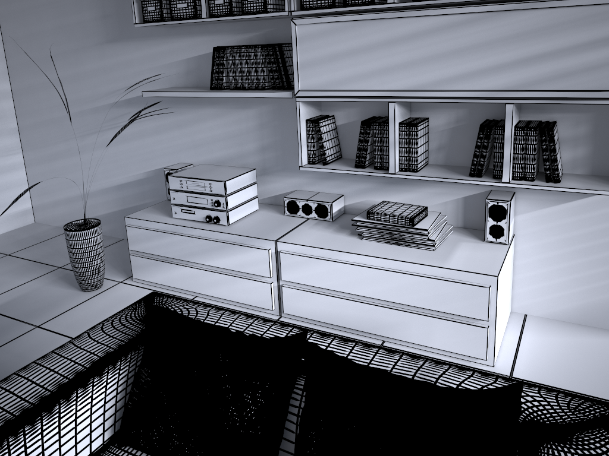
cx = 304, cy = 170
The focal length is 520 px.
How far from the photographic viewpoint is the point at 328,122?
300 cm

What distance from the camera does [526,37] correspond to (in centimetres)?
224

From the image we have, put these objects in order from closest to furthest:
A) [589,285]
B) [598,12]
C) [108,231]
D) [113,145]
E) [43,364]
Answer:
[43,364]
[598,12]
[589,285]
[113,145]
[108,231]

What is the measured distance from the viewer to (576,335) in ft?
8.56

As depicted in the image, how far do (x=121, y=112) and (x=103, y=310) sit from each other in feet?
5.01

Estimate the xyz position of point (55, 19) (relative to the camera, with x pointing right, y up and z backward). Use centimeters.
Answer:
(-192, 116, -403)

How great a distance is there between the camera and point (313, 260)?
2.70 metres

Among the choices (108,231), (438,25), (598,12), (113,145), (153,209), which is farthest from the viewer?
(108,231)

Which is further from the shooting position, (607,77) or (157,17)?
(157,17)

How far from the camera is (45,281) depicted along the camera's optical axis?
11.5 ft

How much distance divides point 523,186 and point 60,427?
2038 mm

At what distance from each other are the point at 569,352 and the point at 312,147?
1.63m

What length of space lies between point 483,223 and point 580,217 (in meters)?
0.46

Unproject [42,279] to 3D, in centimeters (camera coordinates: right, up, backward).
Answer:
(-177, -75, -354)

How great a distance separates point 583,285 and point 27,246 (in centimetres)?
392

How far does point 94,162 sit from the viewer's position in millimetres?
4196

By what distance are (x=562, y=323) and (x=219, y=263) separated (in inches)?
73.6

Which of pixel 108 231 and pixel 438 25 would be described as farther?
pixel 108 231

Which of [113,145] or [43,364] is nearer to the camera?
[43,364]

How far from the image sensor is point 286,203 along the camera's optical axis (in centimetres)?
318

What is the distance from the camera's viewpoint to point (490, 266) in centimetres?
238

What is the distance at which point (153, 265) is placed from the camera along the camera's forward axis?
3289 millimetres

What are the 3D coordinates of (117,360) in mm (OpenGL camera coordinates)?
(-593, -606, -1662)
